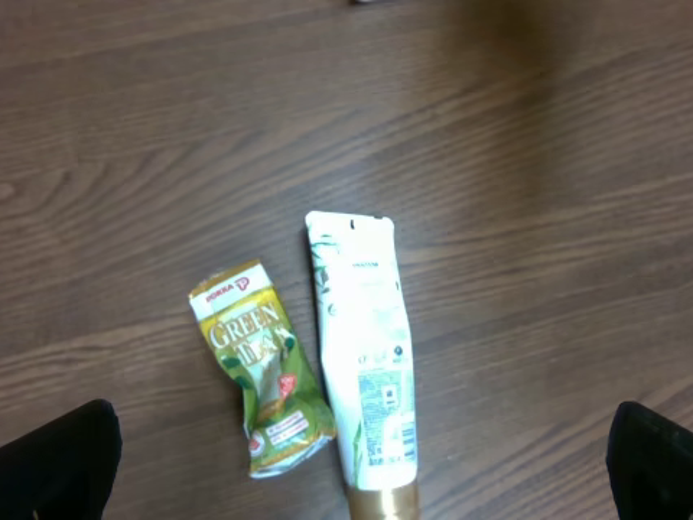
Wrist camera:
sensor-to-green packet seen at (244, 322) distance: 30.0cm
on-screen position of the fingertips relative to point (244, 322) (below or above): below
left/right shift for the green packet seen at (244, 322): left by 7.2cm
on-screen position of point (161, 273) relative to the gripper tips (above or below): above
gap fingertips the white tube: 22.4cm
